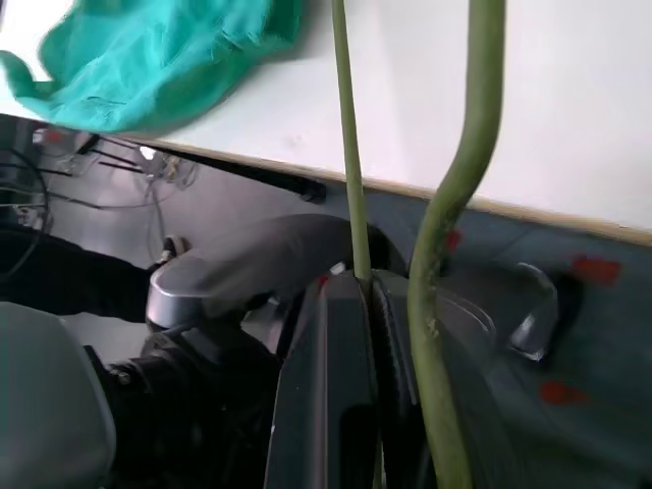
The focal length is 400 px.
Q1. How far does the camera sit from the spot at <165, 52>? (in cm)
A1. 23.0 cm

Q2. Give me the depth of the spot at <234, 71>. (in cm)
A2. 20.9 cm

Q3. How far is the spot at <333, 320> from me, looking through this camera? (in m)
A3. 0.070 m

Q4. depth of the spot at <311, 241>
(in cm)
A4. 50.3 cm

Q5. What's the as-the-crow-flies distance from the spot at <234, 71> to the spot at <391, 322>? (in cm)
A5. 18.4 cm

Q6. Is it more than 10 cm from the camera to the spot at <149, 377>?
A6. Yes

